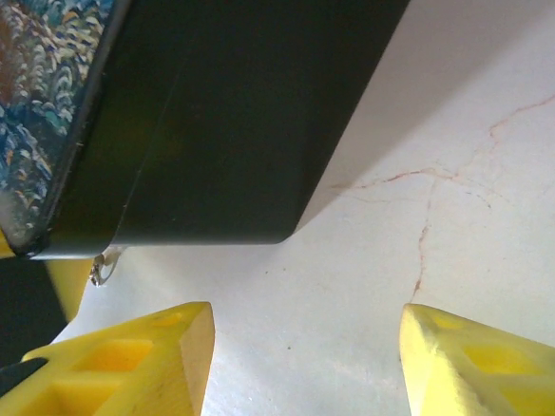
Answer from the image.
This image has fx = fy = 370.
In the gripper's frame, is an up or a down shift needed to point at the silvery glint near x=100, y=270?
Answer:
down
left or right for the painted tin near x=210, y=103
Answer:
left
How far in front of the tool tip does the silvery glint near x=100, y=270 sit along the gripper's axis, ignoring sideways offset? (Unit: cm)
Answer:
10.7 cm
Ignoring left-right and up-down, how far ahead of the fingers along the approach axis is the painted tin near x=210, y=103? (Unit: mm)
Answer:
17 mm
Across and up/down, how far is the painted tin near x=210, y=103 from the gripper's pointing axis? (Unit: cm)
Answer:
left by 2.3 cm / up by 5.1 cm
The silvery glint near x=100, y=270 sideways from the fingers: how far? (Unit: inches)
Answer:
left by 4.9 in
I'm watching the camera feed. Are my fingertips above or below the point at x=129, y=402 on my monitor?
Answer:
above
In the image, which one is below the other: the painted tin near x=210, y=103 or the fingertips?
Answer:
the fingertips
